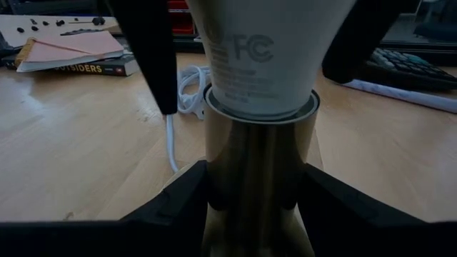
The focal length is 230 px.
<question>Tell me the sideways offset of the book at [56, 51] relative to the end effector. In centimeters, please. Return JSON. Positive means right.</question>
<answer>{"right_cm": -27}</answer>
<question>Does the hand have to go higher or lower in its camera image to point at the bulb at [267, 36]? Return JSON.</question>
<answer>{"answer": "up"}</answer>
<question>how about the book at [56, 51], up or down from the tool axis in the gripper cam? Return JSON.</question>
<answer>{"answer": "up"}</answer>
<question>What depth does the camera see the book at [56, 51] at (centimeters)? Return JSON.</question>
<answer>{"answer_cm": 33}</answer>
